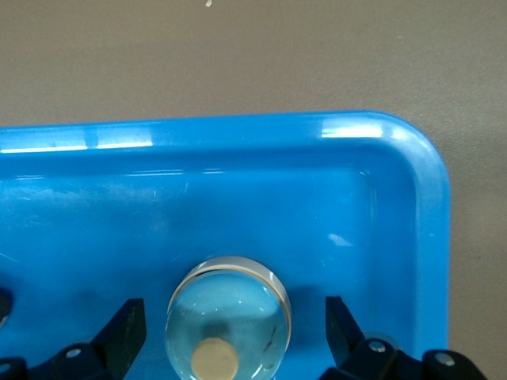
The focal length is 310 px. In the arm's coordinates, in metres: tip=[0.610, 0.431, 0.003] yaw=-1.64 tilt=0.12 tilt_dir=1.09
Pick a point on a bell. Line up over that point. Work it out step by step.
Bell: pixel (228, 320)
Going straight down, the gripper lands at: (235, 302)
Gap right in the picture ~ 0.003 m
Gap up in the picture ~ 0.004 m
Picture right, in the arm's axes = (cos(yaw), sin(yaw)) = (cos(-1.64), sin(-1.64)) = (-0.069, -0.998)
Picture up, in the arm's axes = (-sin(yaw), cos(yaw)) = (0.998, -0.069)
Move = gap right * picture right + gap up * picture up = 0.003 * (-0.069, -0.998) + 0.004 * (0.998, -0.069) = (0.004, -0.003) m
New position = tip + move = (0.610, 0.431) + (0.004, -0.003) = (0.614, 0.428) m
Length of the move = sqrt(0.004**2 + (-0.003)**2) = 0.005 m
Lined up already (within 0.02 m)? 0.005 < 0.02, so yes
